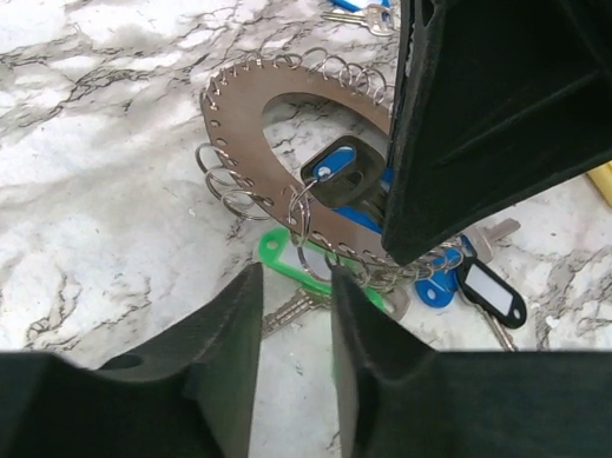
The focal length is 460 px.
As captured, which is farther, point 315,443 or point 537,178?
point 315,443

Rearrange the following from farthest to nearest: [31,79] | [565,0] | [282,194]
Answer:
[31,79], [282,194], [565,0]

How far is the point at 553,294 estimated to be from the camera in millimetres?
259

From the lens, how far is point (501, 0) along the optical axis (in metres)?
0.107

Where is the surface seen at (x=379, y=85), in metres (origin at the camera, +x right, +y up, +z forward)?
(0.047, 0.092, 0.291)

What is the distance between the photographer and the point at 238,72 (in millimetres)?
224

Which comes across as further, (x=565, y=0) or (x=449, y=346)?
(x=449, y=346)

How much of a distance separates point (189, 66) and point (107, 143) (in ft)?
0.218

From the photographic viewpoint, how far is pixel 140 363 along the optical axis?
0.074 m

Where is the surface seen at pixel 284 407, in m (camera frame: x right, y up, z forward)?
(-0.009, -0.074, 0.193)

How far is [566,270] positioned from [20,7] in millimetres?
336

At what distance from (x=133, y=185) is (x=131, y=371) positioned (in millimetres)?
162

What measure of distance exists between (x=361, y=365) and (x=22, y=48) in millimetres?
245

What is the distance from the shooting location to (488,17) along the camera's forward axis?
10.9 cm

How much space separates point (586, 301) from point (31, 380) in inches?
11.61

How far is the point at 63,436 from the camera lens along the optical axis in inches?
1.56

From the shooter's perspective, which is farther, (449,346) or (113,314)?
(449,346)

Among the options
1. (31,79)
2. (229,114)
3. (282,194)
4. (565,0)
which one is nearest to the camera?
(565,0)

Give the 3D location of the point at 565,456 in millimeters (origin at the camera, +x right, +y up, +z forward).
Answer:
(16, -14, 29)

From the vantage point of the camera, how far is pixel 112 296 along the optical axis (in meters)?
0.192

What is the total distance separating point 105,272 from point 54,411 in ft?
0.555

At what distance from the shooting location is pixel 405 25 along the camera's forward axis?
13.3cm

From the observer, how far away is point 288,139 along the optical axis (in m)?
0.252
